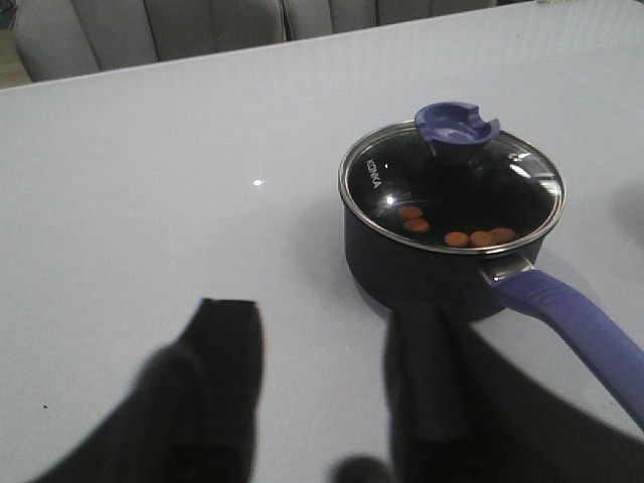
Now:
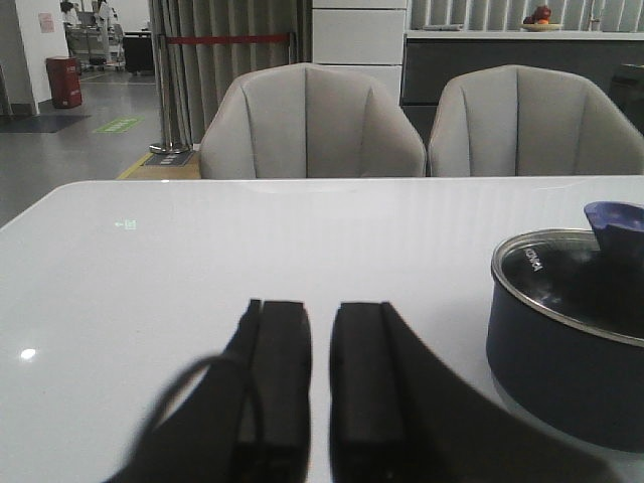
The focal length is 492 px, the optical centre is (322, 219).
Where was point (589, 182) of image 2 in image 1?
[442, 25]
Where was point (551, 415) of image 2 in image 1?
[401, 306]
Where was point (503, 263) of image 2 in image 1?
[350, 175]
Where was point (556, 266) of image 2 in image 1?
[399, 170]
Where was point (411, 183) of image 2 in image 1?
[269, 55]
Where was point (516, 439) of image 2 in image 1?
on the gripper
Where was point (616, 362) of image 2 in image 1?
[444, 267]
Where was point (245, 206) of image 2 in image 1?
[88, 119]
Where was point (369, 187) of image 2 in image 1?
[225, 68]
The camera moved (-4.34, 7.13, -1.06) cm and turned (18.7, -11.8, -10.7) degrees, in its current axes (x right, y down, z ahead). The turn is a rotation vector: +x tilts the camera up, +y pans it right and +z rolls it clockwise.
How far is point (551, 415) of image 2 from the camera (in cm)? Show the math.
Match in image 1: (401, 306)
Lens distortion: small
Without the rotation = (401, 306) rotated by (-18.7, 11.8, 10.7) degrees = (490, 527)
Disparity in y = 527 - 415 = 112 px
Pixels from centre = 527 - 219 = 308 px
Depth = (focal length · move down - pixels from centre · move ahead) / disparity = (492 · 7.13 - 308 · (-1.06)) / 112 = (3507.96 - (-326.48)) / 112 = 3834.44 / 112 = 34.2 cm
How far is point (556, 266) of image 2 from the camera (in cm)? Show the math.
Match in image 1: (399, 170)
Lens distortion: small
Without the rotation = (399, 170) rotated by (-18.7, 11.8, 10.7) degrees = (505, 361)
Disparity in y = 361 - 266 = 95 px
Pixels from centre = 361 - 219 = 142 px
Depth = (focal length · move down - pixels from centre · move ahead) / disparity = (492 · 7.13 - 142 · (-1.06)) / 95 = (3507.96 - (-150.52)) / 95 = 3658.48 / 95 = 38.5 cm
